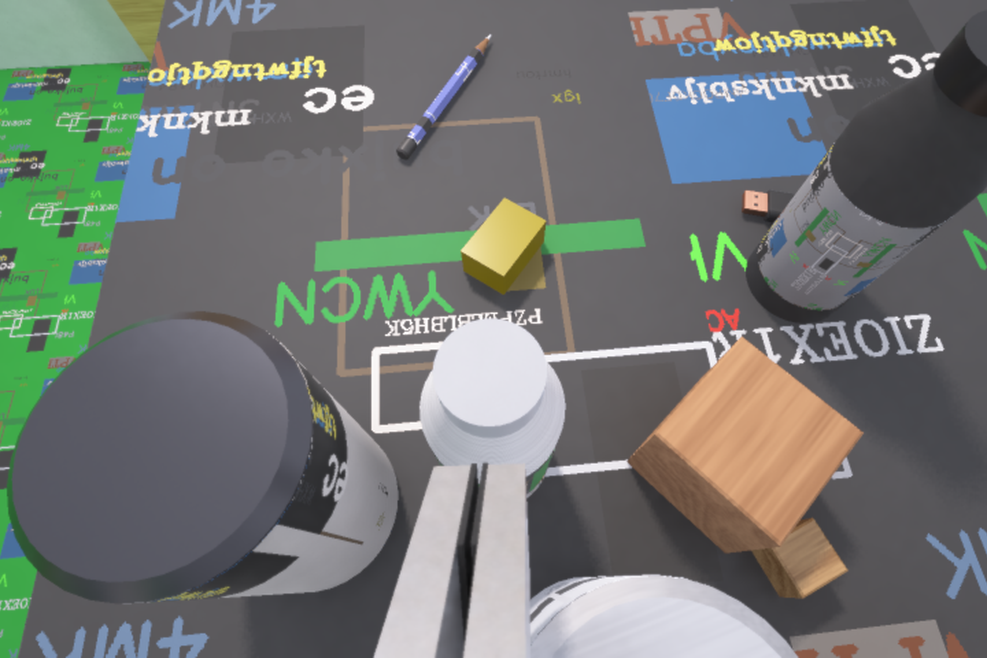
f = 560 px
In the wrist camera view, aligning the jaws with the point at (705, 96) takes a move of 114 millimeters to the right and 107 millimeters up.
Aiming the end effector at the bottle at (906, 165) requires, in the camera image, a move up.
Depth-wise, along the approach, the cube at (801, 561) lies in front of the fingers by 90 millimeters.
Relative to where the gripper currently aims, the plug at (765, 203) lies 134 millimeters to the right and 48 millimeters up.
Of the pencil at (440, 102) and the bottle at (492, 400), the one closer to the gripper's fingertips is the bottle.
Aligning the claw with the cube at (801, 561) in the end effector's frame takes 111 millimeters to the right and 78 millimeters down.
